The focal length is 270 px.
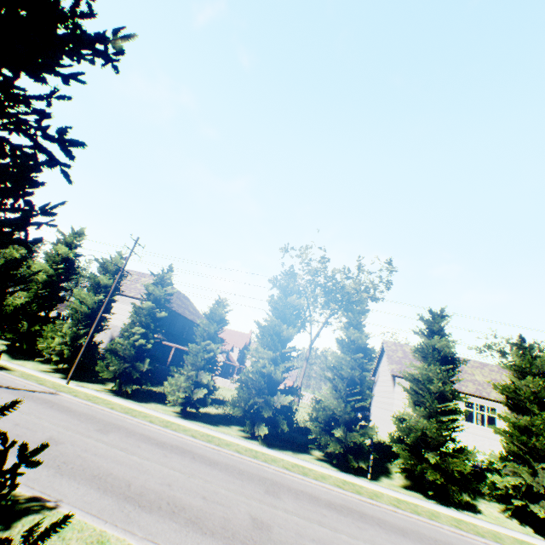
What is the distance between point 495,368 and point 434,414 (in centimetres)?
2076

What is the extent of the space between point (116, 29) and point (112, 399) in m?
20.7

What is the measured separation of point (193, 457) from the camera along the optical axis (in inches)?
481

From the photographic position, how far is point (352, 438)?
16.6 metres

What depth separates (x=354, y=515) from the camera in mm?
10828

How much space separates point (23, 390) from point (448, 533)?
22227mm

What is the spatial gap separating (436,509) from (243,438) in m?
11.1

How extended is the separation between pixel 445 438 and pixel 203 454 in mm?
14381

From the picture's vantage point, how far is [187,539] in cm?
677

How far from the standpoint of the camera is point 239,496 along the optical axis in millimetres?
9711

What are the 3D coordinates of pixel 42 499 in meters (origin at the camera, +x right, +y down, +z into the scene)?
(-5.56, 5.48, 6.57)

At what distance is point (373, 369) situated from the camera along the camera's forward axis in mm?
36125

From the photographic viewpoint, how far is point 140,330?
2117 centimetres

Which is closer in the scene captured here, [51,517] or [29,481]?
[51,517]

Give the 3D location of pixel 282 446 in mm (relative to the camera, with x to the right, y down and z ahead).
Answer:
(673, 11962, 18719)

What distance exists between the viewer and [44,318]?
83.3ft

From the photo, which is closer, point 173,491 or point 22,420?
point 173,491

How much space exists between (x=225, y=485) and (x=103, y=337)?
2576cm

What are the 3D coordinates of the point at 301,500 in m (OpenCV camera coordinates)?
(1.17, 9.11, 10.90)

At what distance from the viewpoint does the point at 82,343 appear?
23703 millimetres

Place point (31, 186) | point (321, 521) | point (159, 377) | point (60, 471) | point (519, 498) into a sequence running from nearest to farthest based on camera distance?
1. point (31, 186)
2. point (60, 471)
3. point (321, 521)
4. point (519, 498)
5. point (159, 377)

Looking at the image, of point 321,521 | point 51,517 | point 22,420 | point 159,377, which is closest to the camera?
point 51,517

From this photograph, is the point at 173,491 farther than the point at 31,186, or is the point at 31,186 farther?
the point at 173,491
